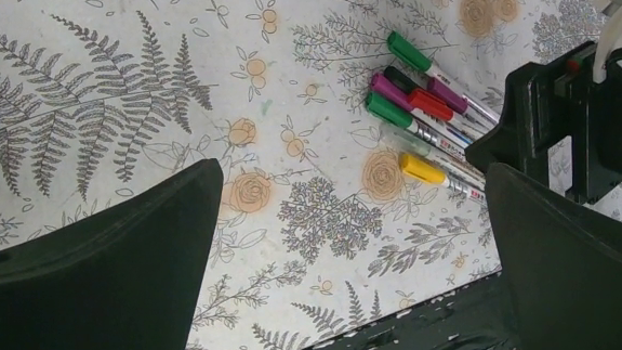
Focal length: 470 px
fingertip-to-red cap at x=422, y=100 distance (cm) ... 21.3
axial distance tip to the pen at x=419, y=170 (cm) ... 12.0
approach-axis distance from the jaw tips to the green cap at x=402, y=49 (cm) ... 18.9
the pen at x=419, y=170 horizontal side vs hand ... right
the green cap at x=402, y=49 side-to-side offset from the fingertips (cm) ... right: 3.3
